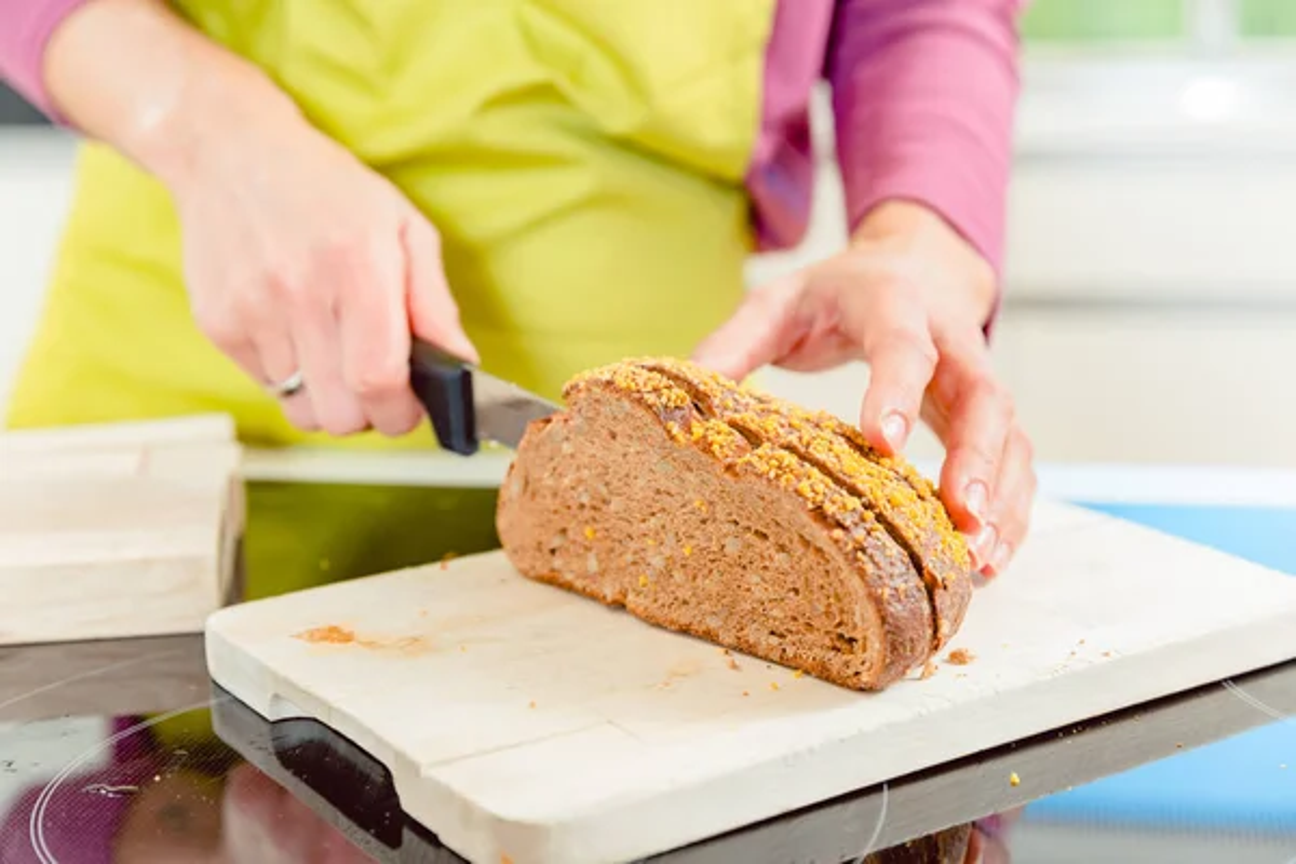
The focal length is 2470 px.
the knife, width Roughly 32 millimetres
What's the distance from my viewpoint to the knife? Roughly 941 millimetres
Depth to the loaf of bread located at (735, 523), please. Roughly 823 millimetres
